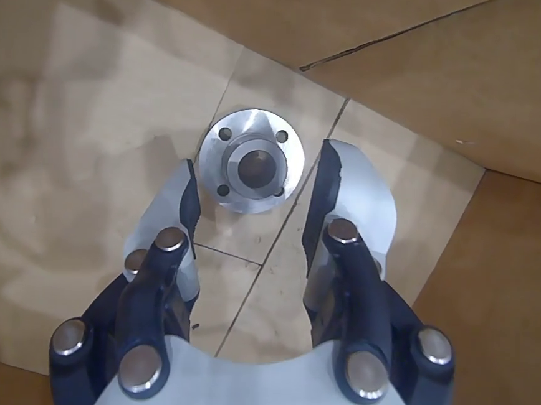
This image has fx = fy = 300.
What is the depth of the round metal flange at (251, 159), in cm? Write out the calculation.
Real size ≈ 5.5 cm
Edge pixels: (251, 109), (251, 213)
Size in pixels = 213 - 109 = 104 px
Distance from the camera = focal length · real size / size in pixels = 300 · 5.5 / 104 = 15.9 cm
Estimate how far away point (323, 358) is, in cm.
6.1
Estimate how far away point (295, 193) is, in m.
0.169
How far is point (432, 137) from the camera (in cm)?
17.0
